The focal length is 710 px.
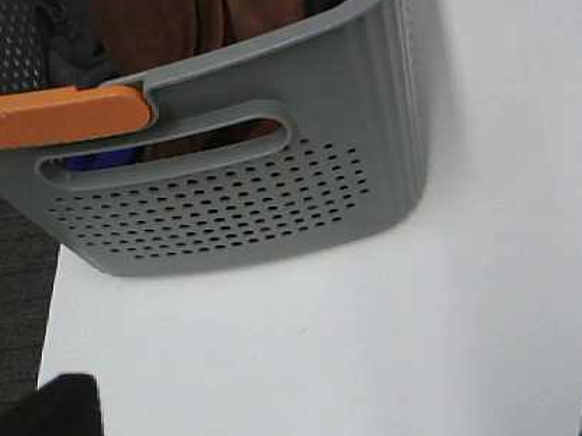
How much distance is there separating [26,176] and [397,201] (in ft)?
0.67

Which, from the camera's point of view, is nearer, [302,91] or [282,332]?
[302,91]

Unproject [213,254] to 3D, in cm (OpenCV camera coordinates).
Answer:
(-4.8, 2.3, 44.4)

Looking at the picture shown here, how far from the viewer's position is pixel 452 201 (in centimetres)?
45.1

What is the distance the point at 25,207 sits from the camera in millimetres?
400

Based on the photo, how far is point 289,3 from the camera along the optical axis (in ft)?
1.48

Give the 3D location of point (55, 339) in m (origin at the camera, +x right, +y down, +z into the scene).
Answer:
(-0.154, 0.081, 0.483)

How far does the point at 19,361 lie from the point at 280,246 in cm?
107.9

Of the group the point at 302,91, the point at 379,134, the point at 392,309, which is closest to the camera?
the point at 302,91

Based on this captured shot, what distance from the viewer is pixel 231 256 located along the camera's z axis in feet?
1.47

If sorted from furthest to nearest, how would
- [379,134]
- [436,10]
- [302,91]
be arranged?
[436,10]
[379,134]
[302,91]

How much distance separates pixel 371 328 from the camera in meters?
0.42

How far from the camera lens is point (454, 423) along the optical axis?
0.38 m

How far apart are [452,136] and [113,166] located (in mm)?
227

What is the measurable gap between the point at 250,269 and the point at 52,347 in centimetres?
14.0

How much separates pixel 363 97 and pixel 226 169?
0.08m

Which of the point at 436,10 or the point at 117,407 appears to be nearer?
the point at 117,407

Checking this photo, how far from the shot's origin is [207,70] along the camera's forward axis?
0.947 feet

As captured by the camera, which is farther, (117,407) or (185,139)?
(117,407)

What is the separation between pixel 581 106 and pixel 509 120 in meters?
0.05

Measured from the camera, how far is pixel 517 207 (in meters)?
0.44

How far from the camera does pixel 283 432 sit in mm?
407

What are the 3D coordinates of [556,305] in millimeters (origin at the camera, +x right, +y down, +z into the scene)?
(152, 50, 399)
